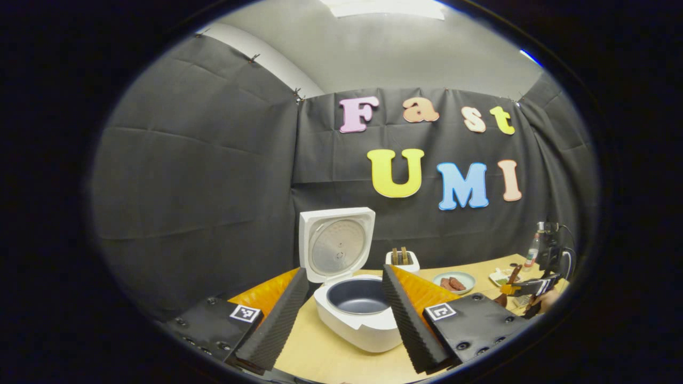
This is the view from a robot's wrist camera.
The depth of point (350, 122) is 1.14 m.
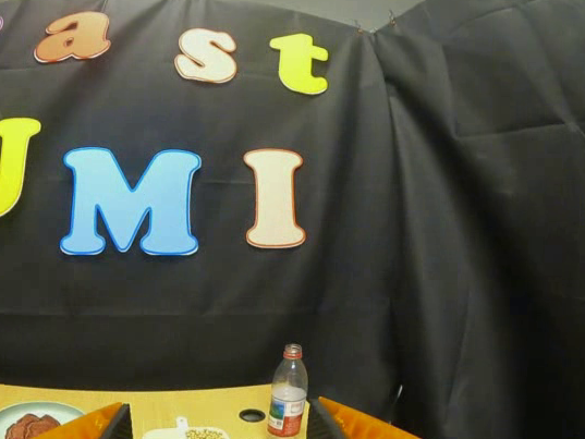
The depth of the bottle seen at (287, 395) is 0.49 m.
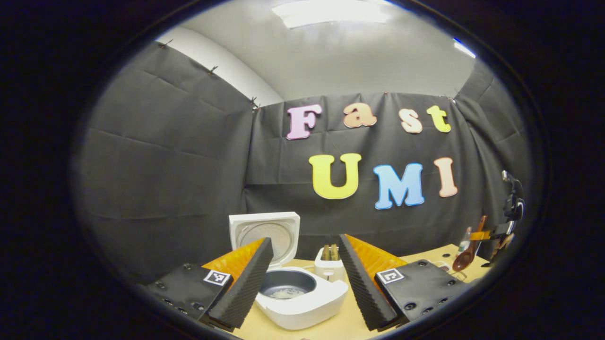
The depth of the white chopstick holder seen at (329, 267) is 0.49 m.
